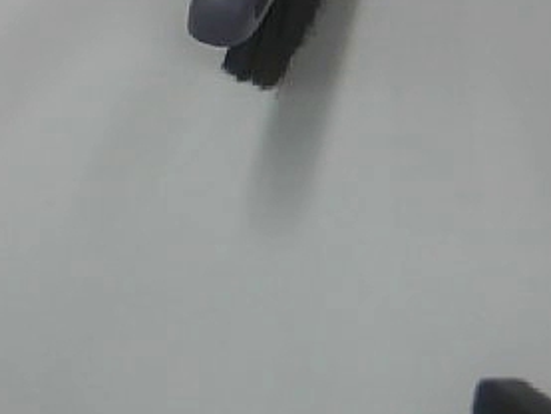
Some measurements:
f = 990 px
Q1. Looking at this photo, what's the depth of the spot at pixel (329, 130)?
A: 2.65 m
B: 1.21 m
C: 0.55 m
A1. C

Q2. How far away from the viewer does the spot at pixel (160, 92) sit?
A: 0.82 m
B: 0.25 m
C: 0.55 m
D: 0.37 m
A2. C

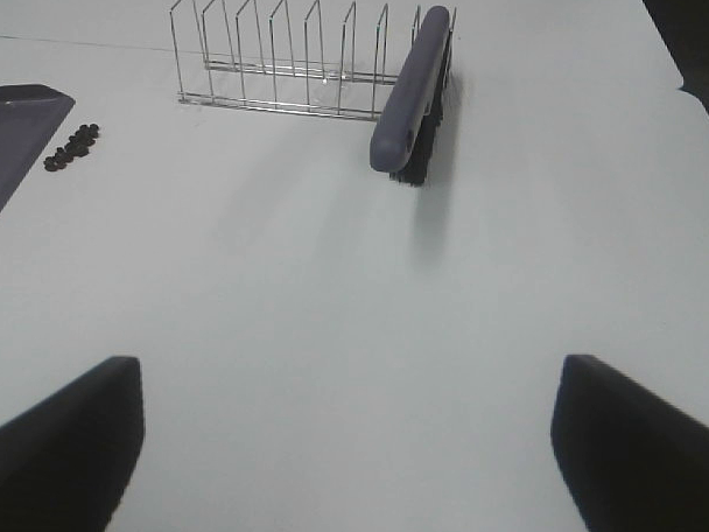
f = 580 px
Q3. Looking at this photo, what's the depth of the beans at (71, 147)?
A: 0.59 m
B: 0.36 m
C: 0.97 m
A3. A

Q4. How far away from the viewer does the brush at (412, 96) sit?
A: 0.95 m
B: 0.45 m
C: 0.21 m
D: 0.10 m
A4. B

